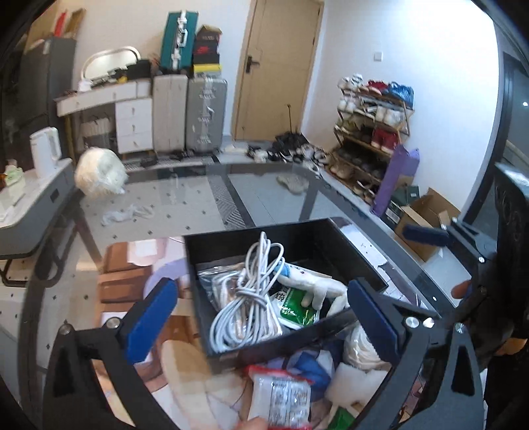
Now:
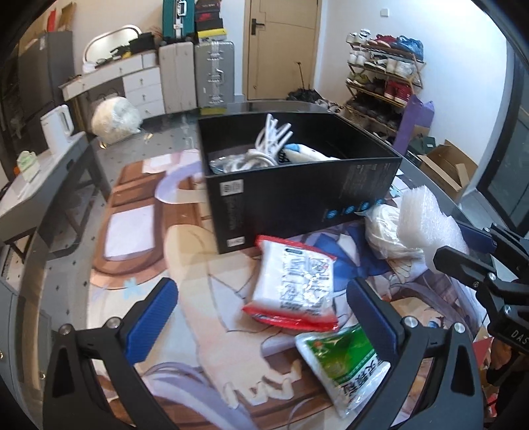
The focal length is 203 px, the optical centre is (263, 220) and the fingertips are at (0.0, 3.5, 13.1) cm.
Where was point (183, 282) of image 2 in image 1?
[183, 396]
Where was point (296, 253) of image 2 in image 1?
[281, 386]
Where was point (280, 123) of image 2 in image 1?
[273, 244]
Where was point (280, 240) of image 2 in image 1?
[267, 370]
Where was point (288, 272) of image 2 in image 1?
[274, 402]
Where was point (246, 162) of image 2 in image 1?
[237, 297]
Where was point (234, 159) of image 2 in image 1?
[222, 272]
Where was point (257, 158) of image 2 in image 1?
[249, 297]
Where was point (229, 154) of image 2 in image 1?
[217, 265]
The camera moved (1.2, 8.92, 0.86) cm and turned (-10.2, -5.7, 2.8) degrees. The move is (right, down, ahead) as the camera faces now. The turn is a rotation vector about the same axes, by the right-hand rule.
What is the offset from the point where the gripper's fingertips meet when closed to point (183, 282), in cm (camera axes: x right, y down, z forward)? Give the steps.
Match in image 1: (183, 396)
Lens distortion: too large to triangulate
Estimated depth ≈ 14.2 cm
Right of the camera ≈ -6.1 cm
Down from the camera ≈ 4.8 cm
From the fingertips = (right, down, depth) − fingertips = (-6.1, 4.8, 14.2) − (0.0, 3.5, 13.1) = (-6.1, 1.3, 1.1) cm
Would closing now pinch that exact spot? no
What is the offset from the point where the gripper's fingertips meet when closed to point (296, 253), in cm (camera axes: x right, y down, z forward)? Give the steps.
Match in image 1: (281, 386)
Lens distortion: too large to triangulate
Estimated depth ≈ 13.6 cm
Right of the camera = (x − centre x) × depth ÷ focal length = (296 − 263) × 13.6 ÷ 203 = 2.2 cm
Down from the camera = (y − centre y) × depth ÷ focal length = (253 − 220) × 13.6 ÷ 203 = 2.2 cm
From the fingertips = (right, down, depth) − fingertips = (2.2, 2.2, 13.6) − (0.0, 3.5, 13.1) = (2.2, -1.3, 0.5) cm
Would closing now pinch that exact spot? maybe
